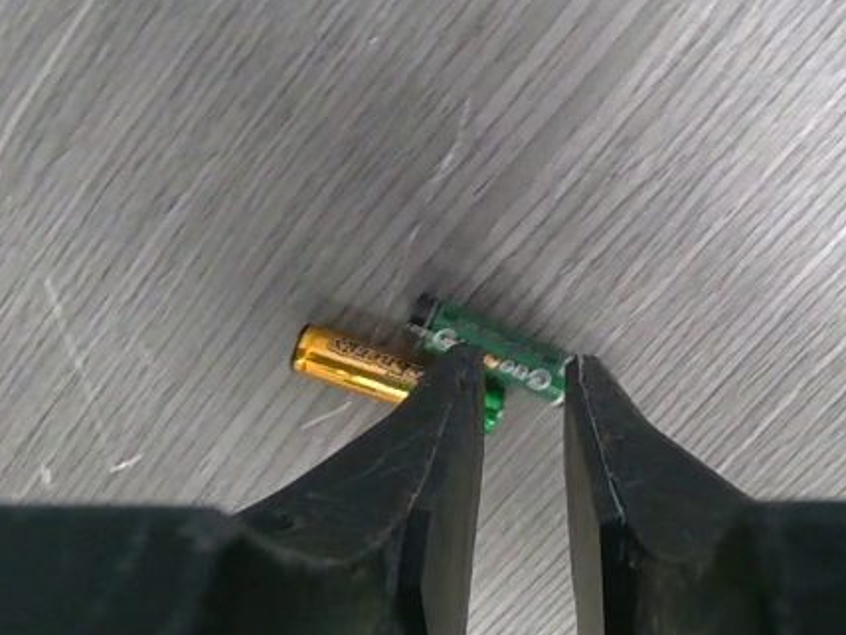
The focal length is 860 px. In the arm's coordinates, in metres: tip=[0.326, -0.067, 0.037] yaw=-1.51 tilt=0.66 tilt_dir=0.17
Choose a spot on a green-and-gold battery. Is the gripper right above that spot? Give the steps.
Green-and-gold battery: pixel (524, 362)
Going straight down, the gripper lands at: (532, 336)
Error right in the picture ≈ -0.001 m
Error up in the picture ≈ -0.005 m
Picture right, in the arm's axes = (cos(yaw), sin(yaw)) = (cos(-1.51), sin(-1.51)) = (0.061, -0.998)
Picture up, in the arm's axes = (-sin(yaw), cos(yaw)) = (0.998, 0.061)
Move = error right · picture right + error up · picture up = -0.001 · (0.061, -0.998) + (-0.005) · (0.998, 0.061) = (-0.005, 0.001) m
Goal = tip + move = (0.326, -0.067) + (-0.005, 0.001) = (0.321, -0.066) m
Distance to move = √((-0.005)² + 0.001²) = 0.005 m
Lined up (within 0.02 m)? 0.005 < 0.02, so yes
